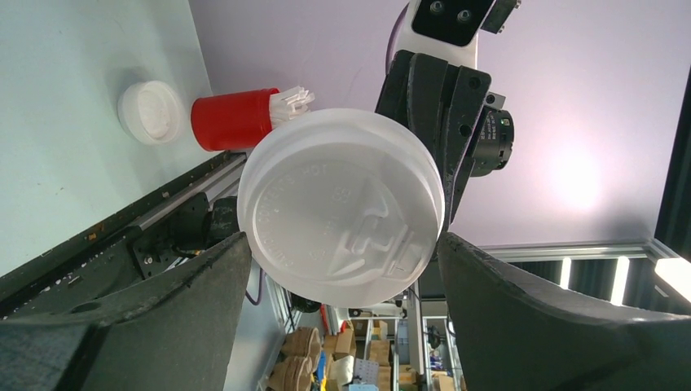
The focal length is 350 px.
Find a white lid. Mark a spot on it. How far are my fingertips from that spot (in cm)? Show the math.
Where the fingertips would meet: pixel (343, 238), depth: about 14.9 cm
White lid: pixel (341, 191), depth: about 13.5 cm
Forward = object depth - fingertip depth = 13.5 - 14.9 = -1.4 cm
Right of the fingertips: about -0.1 cm
Down from the fingertips: about -2.0 cm
Straight-line distance = sqrt(forward^2 + right^2 + down^2) = sqrt((-1.4)^2 + (-0.1)^2 + (-2.0)^2) = 2.4 cm
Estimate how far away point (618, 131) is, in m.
0.699
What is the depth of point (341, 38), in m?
0.717
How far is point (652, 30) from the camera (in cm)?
62.4
